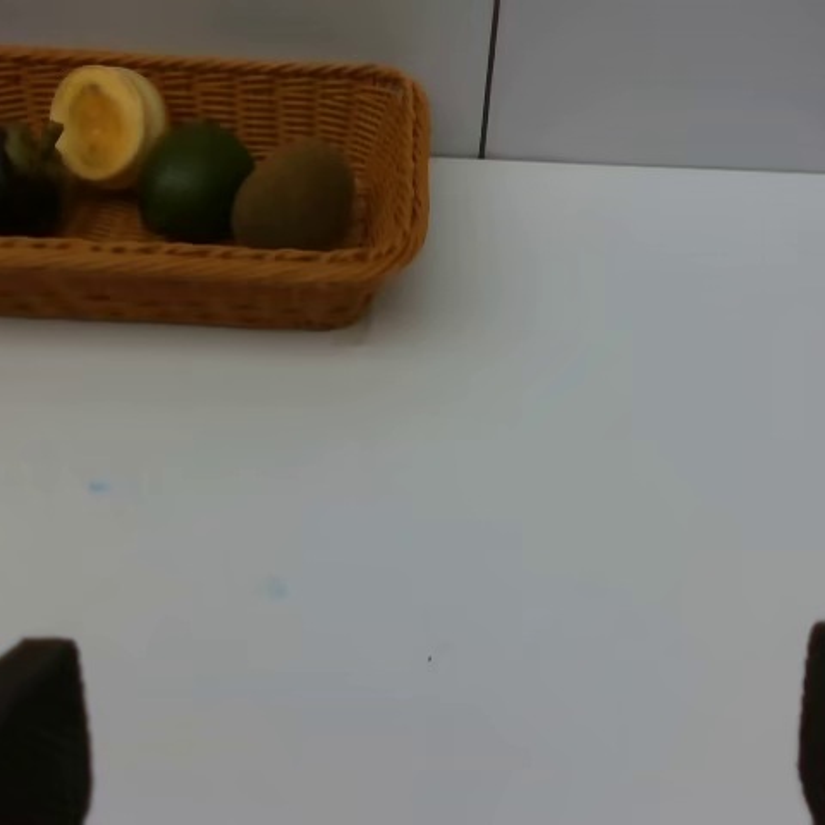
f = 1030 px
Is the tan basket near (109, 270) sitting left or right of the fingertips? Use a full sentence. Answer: With respect to the fingers, the tan basket near (109, 270) is located on the left.
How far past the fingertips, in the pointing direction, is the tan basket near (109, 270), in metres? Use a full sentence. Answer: The approach-axis offset between the TCP and the tan basket near (109, 270) is 0.373 m.
